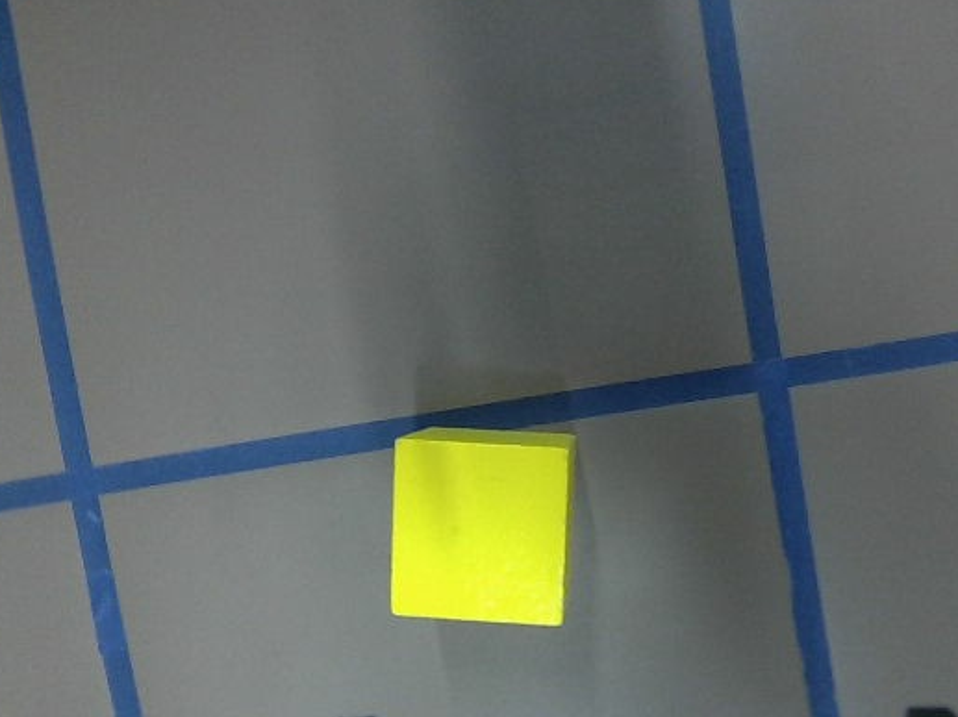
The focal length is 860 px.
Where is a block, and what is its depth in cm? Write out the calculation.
Pixel: (480, 495)
Edges: (393, 520), (567, 530)
Span in pixels = sqrt((567 - 393)^2 + (530 - 520)^2) = 174 px
True span: about 5.0 cm
Distance = focal length * true span / span in pixels = 860 * 5.0 / 174 = 24.7 cm
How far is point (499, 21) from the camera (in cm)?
28.4
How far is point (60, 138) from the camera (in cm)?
29.2
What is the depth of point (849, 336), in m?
0.284
